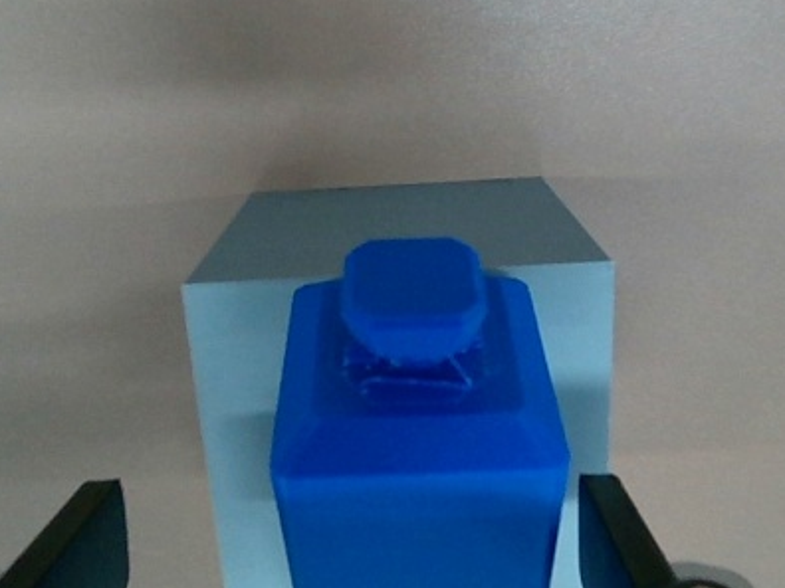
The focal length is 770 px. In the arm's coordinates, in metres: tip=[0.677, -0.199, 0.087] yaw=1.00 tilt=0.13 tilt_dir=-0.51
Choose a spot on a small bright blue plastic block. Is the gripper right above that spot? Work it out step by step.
Small bright blue plastic block: at (419, 454)
Spot straight below the gripper: (359, 471)
Error right in the image ≈ 0.012 m
Error up in the image ≈ 0.026 m
Image right, in the arm's axes = (cos(yaw), sin(yaw)) = (cos(1.00), sin(1.00)) = (0.540, 0.841)
Image up, in the arm's axes = (-sin(yaw), cos(yaw)) = (-0.841, 0.540)
Move = error right · image right + error up · image up = 0.012 · (0.540, 0.841) + 0.026 · (-0.841, 0.540) = (-0.015, 0.024) m
New position = tip + move = (0.677, -0.199) + (-0.015, 0.024) = (0.662, -0.175) m
Distance to move = √((-0.015)² + 0.024²) = 0.028 m
Lined up (within 0.02 m)? 0.028 ≥ 0.02, so no
